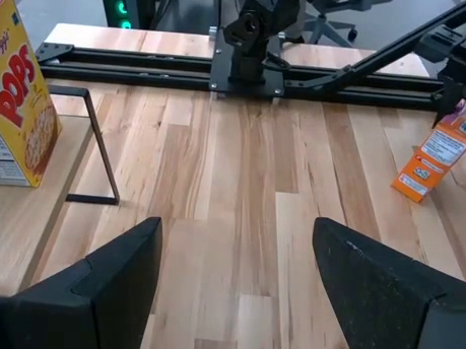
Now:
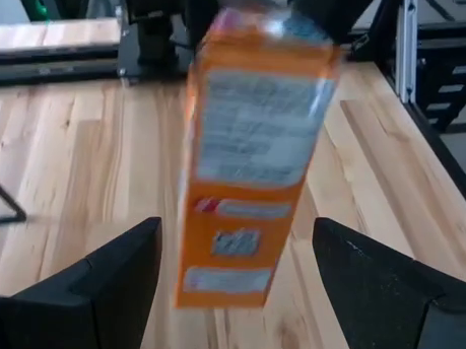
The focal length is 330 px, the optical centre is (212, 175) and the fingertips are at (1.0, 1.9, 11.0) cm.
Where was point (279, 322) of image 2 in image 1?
[339, 339]
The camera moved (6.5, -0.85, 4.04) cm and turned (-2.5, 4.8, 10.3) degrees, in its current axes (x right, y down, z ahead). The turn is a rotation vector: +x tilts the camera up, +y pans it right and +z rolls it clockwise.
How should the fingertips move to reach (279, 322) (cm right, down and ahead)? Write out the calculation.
Same point in image 1: (339, 339)
Lens distortion: small
Without the rotation = (339, 339) rotated by (2.5, -4.8, -10.3) degrees = (331, 295)
Parallax in x = 331 − 279 = 52 px
Pixels from centre = 331 − 212 = 119 px
Depth = (focal length × move right − pixels from centre × move ahead) / parallax = (330 × 6.5 − 119 × 4.04) / 52 = (2145 − 480.76) / 52 = 1664.24 / 52 = 32.0 cm
Right of the camera = (x − centre x) × depth / focal length = (279 − 212) × 32.0 / 330 = 6.5 cm
Down from the camera = (y − centre y) × depth / focal length = (322 − 175) × 32.0 / 330 = 14.3 cm
Offset = (right, down, depth) − fingertips = (6.5, 14.3, 32.0) − (1.0, 1.9, 11.0) = (5.5, 12.4, 21.0) cm
Would closing now pinch that exact spot? no
